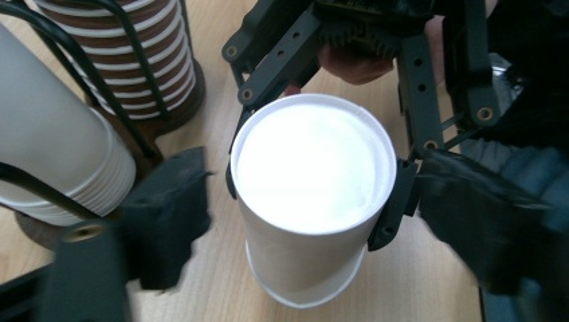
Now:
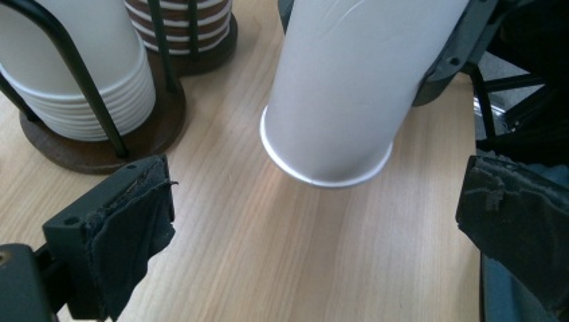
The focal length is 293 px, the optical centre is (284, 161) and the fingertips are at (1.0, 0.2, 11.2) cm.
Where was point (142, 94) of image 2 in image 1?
[120, 174]
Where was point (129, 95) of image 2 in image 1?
[106, 182]
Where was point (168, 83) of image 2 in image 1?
[144, 151]
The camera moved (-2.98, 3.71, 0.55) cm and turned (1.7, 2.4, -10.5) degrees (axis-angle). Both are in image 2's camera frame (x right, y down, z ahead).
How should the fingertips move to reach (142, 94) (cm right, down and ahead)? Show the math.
Same point in image 1: (120, 174)
Lens distortion: small
Corrected for the turn = (120, 174) rotated by (-1.7, -2.4, 10.5) degrees = (103, 151)
Parallax in y = 151 − 94 = 57 px
Pixels from centre = 151 − 161 = -10 px
Depth = (focal length × move down − pixels from centre × move ahead) / parallax = (293 × 3.71 − (-10) × 0.55) / 57 = (1087.03 − (-5.5)) / 57 = 1092.53 / 57 = 19.2 cm
Right of the camera = (x − centre x) × depth / focal length = (142 − 284) × 19.2 / 293 = -9.3 cm
Down from the camera = (y − centre y) × depth / focal length = (94 − 161) × 19.2 / 293 = -4.4 cm
Offset = (right, down, depth) − fingertips = (-9.3, -4.4, 19.2) − (1.0, 0.2, 11.2) = (-10.3, -4.6, 8.0) cm
Would closing now pinch that exact spot? no
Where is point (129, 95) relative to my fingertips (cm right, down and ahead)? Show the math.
Same point in image 1: (106, 182)
Lens distortion: small
Corrected for the turn = (106, 182) rotated by (-1.7, -2.4, 10.5) degrees = (87, 157)
Parallax in y = 157 − 95 = 62 px
Pixels from centre = 157 − 161 = -4 px
Depth = (focal length × move down − pixels from centre × move ahead) / parallax = (293 × 3.71 − (-4) × 0.55) / 62 = (1087.03 − (-2.2)) / 62 = 1089.23 / 62 = 17.6 cm
Right of the camera = (x − centre x) × depth / focal length = (129 − 284) × 17.6 / 293 = -9.3 cm
Down from the camera = (y − centre y) × depth / focal length = (95 − 161) × 17.6 / 293 = -4.0 cm
Offset = (right, down, depth) − fingertips = (-9.3, -4.0, 17.6) − (1.0, 0.2, 11.2) = (-10.3, -4.2, 6.4) cm
Would closing now pinch that exact spot? no
